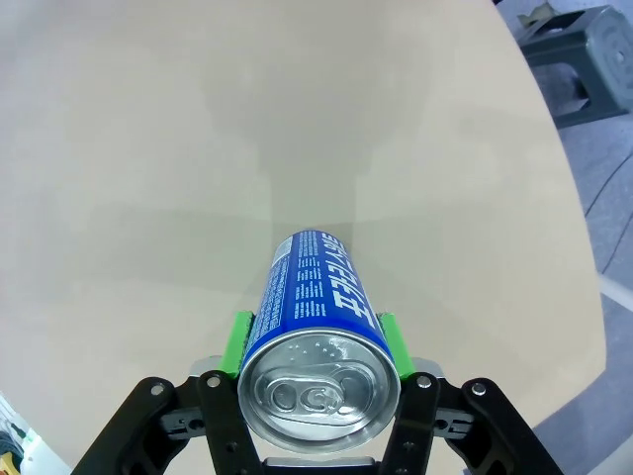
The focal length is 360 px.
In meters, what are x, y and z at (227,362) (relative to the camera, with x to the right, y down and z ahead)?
(-0.029, 0.038, 0.110)

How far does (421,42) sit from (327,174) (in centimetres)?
11.0

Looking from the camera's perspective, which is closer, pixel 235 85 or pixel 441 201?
pixel 235 85

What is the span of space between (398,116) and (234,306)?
0.170 meters

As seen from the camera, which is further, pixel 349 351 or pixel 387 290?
pixel 387 290

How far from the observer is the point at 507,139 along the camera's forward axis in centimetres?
22.0

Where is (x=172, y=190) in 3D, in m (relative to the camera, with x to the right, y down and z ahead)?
(-0.097, -0.037, 0.222)

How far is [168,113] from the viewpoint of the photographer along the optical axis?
0.208m

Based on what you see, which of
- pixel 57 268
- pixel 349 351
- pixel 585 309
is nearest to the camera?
pixel 349 351

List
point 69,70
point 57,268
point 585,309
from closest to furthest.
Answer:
point 69,70, point 57,268, point 585,309

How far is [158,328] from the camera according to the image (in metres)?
0.249

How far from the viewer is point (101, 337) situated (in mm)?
251

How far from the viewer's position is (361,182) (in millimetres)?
226

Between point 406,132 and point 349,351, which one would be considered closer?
point 349,351

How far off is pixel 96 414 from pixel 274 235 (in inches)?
10.08

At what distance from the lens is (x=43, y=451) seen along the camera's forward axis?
367mm

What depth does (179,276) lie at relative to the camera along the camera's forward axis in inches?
9.40

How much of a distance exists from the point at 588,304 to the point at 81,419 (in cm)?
50.6

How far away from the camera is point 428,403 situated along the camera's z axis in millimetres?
90

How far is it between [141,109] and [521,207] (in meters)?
0.277

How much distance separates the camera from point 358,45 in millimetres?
201

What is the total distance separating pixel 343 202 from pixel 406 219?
0.146 feet

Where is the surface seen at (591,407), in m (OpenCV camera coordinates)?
(1.531, 0.895, 1.425)
